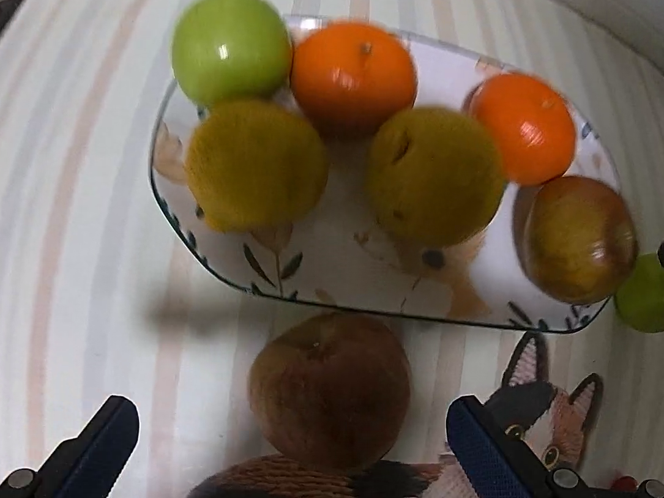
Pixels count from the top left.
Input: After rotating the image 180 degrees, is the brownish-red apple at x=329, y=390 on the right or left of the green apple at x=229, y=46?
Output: Left.
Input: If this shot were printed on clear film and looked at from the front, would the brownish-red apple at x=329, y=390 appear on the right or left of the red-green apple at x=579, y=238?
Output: Left.
